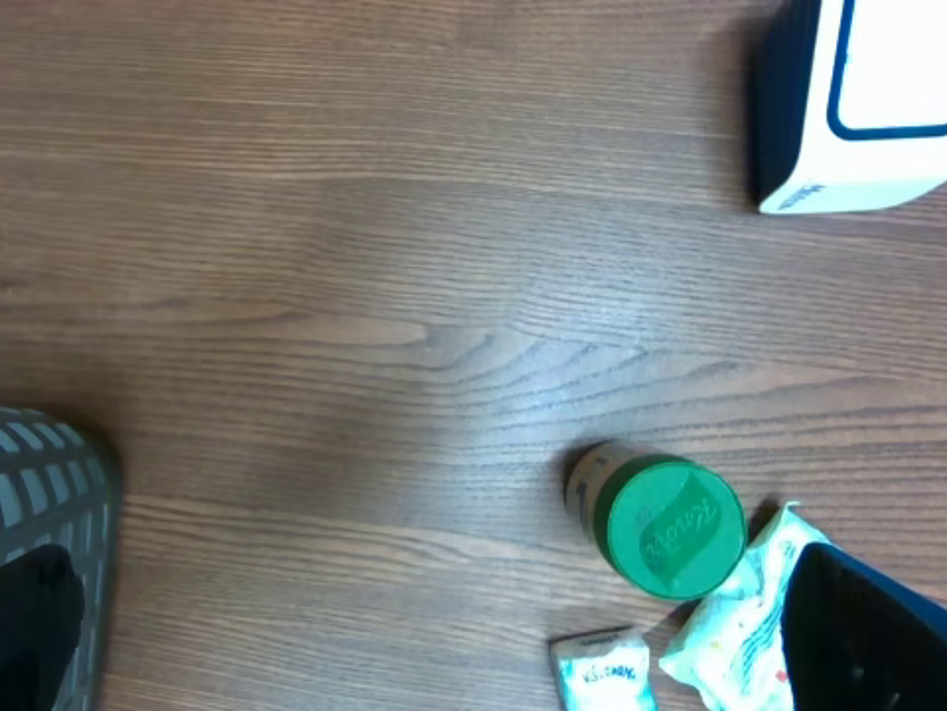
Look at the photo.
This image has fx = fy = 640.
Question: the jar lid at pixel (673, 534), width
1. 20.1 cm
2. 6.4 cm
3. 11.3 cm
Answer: 2

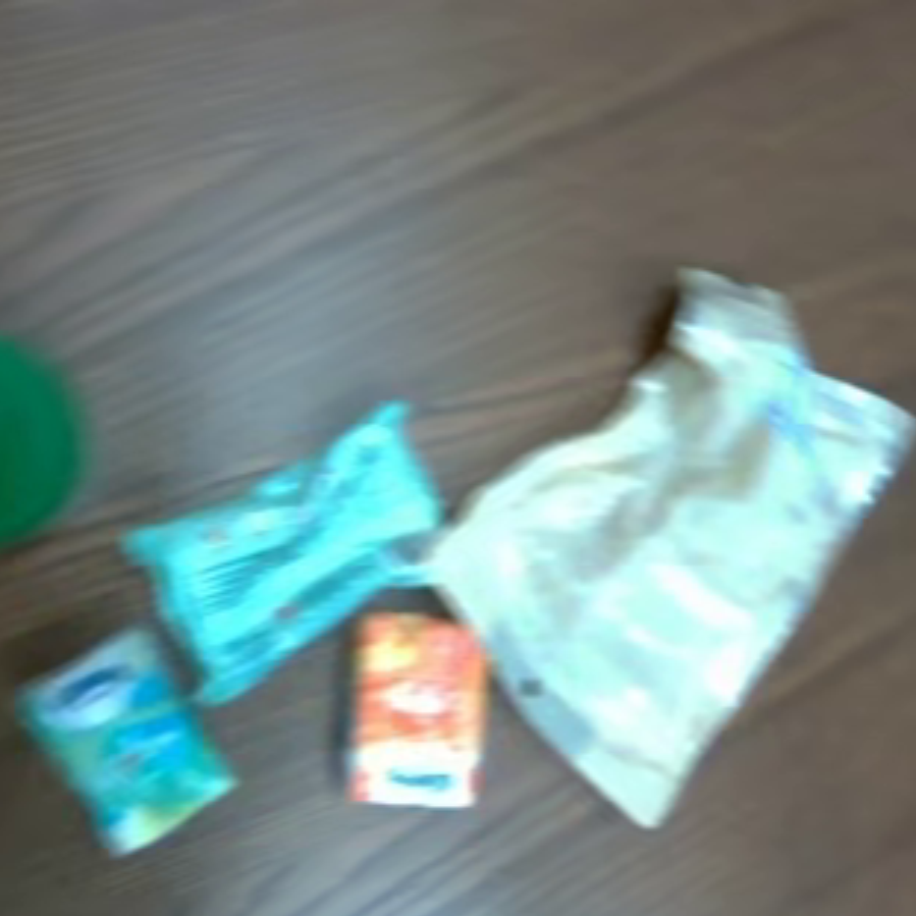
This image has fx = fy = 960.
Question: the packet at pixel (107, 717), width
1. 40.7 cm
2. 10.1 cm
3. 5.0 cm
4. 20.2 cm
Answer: 3

